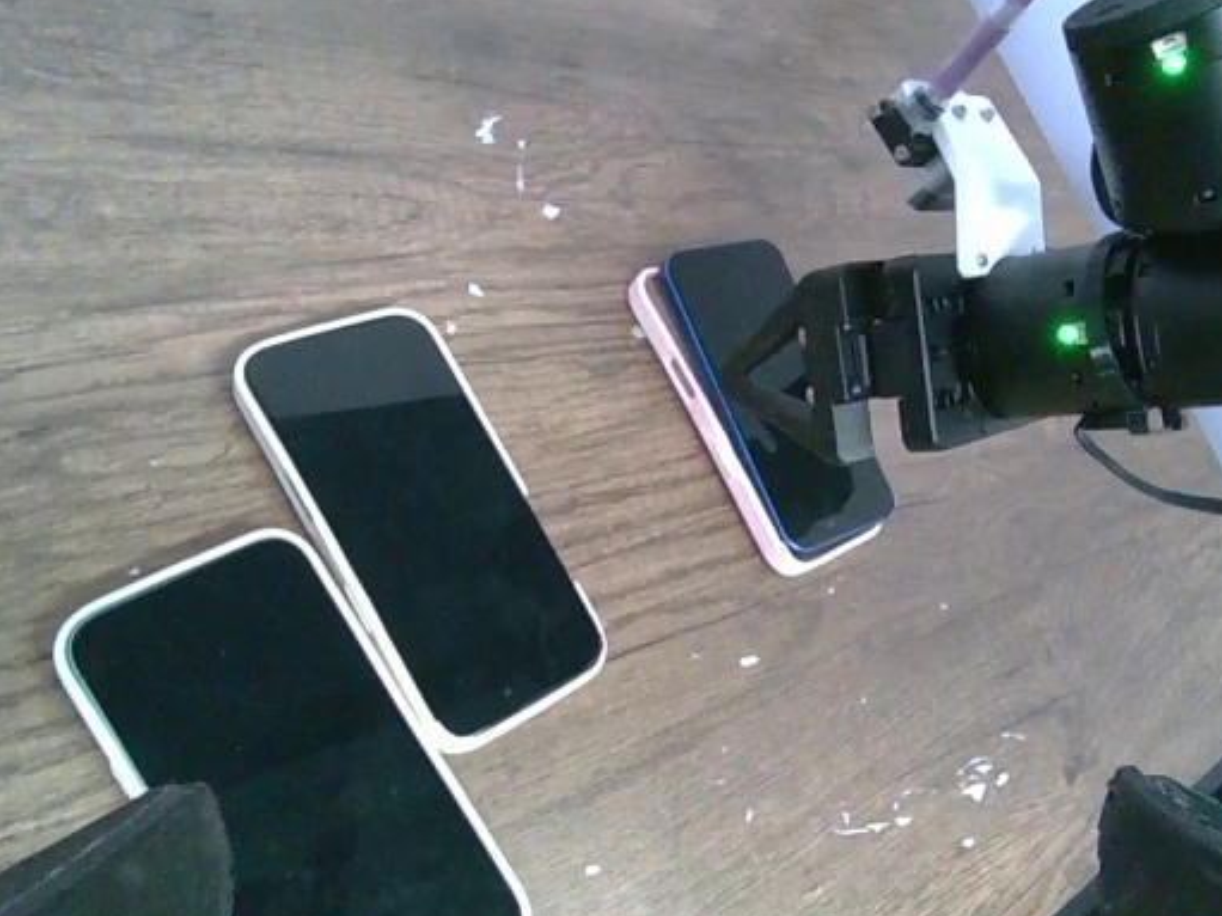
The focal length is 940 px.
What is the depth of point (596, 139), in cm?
45.1
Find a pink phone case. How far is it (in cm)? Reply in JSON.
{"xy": [654, 321], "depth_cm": 41.2}
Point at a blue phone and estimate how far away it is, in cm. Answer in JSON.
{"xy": [723, 285], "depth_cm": 43.0}
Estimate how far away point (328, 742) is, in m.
0.274
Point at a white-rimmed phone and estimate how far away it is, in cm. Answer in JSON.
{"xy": [362, 410], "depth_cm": 32.1}
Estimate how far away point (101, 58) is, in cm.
33.2
